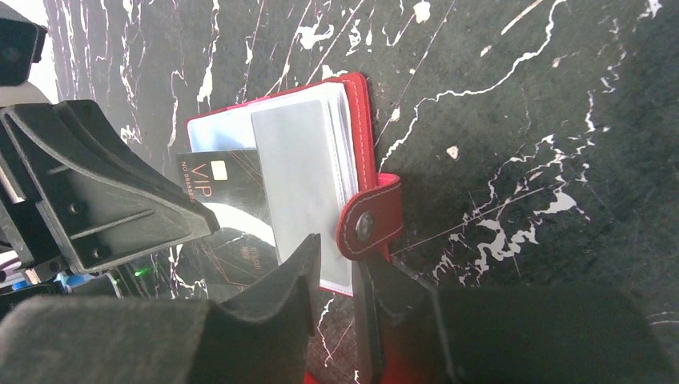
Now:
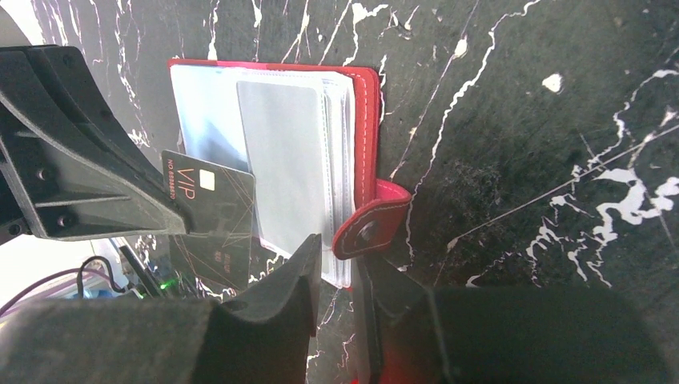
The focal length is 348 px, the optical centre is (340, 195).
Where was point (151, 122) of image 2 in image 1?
[146, 122]
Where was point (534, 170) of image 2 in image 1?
[439, 211]
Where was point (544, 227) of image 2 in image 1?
[444, 255]
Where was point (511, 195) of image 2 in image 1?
[424, 228]
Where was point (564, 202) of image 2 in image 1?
[457, 237]
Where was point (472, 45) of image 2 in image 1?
[403, 113]
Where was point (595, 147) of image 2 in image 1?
[477, 201]
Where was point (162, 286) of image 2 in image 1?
[137, 274]
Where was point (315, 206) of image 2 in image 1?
[280, 218]
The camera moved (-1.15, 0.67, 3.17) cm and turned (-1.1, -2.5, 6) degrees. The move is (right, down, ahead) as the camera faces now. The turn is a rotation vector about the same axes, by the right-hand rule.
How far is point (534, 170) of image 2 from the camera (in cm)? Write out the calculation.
In image 1: (439, 211)
Lens distortion: small
Corrected for the turn = (439, 211) rotated by (1.1, 2.5, -6) degrees = (456, 193)
Parallax in x = 456 - 534 = -78 px
Pixels from centre = 456 - 340 = 116 px
Depth = (focal length × move right - pixels from centre × move ahead) / parallax = (348 × (-1.15) - 116 × 3.17) / (-78) = (-400.2 - 367.72) / (-78) = -767.92 / (-78) = 9.8 cm
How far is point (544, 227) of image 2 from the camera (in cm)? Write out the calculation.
In image 1: (444, 255)
Lens distortion: small
Corrected for the turn = (444, 255) rotated by (1.1, 2.5, -6) degrees = (466, 237)
Parallax in x = 466 - 544 = -78 px
Pixels from centre = 466 - 340 = 126 px
Depth = (focal length × move right - pixels from centre × move ahead) / parallax = (348 × (-1.15) - 126 × 3.17) / (-78) = (-400.2 - 399.42) / (-78) = -799.62 / (-78) = 10.3 cm
